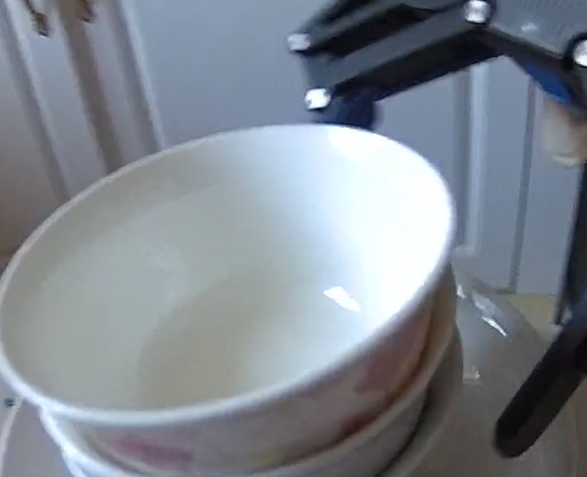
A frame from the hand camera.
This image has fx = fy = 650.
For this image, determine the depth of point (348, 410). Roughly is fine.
5 inches
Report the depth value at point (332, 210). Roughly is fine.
7 inches
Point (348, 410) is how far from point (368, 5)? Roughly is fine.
6 inches
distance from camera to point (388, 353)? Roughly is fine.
4 inches
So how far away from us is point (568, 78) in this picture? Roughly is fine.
6 inches
